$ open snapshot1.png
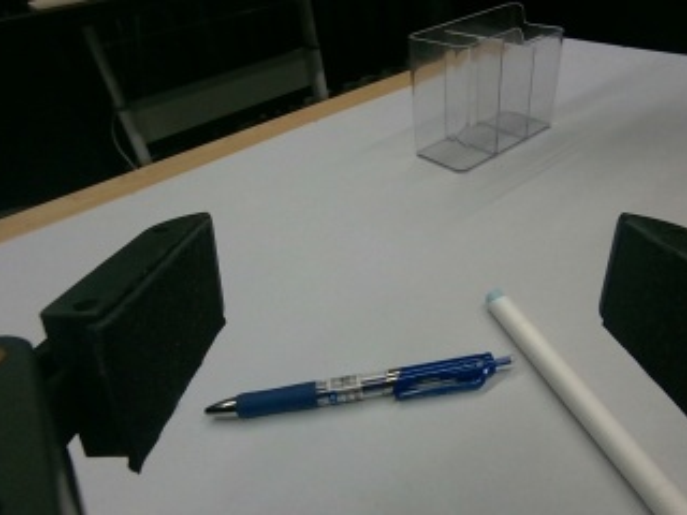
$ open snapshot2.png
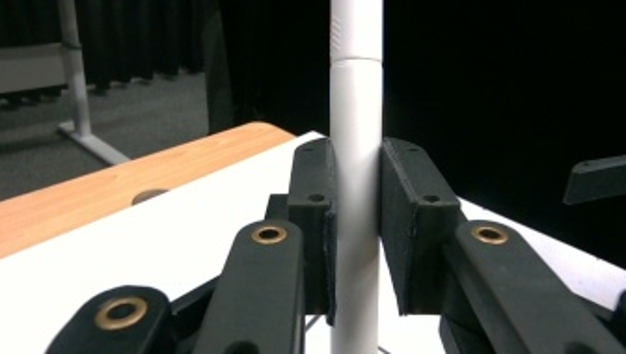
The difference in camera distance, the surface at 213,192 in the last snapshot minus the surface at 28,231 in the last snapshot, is 6.6 cm.
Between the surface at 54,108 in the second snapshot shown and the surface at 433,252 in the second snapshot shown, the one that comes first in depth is the surface at 433,252 in the second snapshot shown.
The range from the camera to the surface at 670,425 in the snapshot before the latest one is 18.8 cm.
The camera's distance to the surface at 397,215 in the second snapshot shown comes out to 9.3 cm.
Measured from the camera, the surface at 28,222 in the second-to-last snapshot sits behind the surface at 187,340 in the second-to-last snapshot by 38.8 cm.
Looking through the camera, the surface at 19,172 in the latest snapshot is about 157.5 cm away.
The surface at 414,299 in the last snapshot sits 8.6 cm from the camera.
